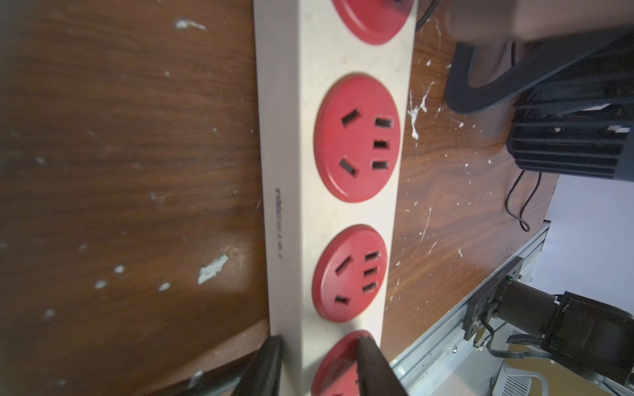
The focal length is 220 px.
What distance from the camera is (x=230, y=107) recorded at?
83 millimetres

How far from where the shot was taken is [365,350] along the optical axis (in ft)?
0.273

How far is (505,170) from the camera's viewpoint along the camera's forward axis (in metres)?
0.258

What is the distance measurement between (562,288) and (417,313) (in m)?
0.532

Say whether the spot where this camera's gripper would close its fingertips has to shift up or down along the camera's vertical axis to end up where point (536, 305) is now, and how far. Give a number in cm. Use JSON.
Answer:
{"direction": "down", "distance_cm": 6.1}

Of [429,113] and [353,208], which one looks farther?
[429,113]

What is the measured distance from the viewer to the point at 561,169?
0.621 feet

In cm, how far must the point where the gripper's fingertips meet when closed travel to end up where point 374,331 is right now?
2.6

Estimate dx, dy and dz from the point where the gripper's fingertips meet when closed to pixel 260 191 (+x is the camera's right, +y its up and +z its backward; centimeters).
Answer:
(-2.5, 6.0, -0.2)

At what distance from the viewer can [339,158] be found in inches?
2.69

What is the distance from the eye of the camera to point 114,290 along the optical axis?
7.2cm

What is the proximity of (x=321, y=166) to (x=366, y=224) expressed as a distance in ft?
0.098

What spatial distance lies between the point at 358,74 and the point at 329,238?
0.049 metres

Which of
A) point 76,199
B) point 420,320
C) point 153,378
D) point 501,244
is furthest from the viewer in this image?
point 501,244

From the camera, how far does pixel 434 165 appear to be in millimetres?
167

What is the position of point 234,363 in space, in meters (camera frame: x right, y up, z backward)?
(-0.039, -0.066, -0.105)

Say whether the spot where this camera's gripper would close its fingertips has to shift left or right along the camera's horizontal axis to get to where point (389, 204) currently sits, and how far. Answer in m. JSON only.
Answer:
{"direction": "right", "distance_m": 0.029}

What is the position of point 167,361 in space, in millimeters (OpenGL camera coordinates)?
(-58, -53, -86)

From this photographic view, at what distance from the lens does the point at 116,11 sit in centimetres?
6.1

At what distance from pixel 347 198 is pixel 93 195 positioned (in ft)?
0.249

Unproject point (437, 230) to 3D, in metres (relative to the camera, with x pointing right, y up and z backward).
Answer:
(0.106, -0.013, -0.196)

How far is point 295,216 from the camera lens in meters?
0.070

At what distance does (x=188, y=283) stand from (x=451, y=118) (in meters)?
0.191

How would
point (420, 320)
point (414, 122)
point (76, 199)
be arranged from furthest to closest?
point (420, 320) > point (414, 122) > point (76, 199)

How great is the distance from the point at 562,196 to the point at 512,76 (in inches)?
20.95

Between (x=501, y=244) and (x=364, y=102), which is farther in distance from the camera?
(x=501, y=244)

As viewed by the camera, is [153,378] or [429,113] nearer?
[153,378]
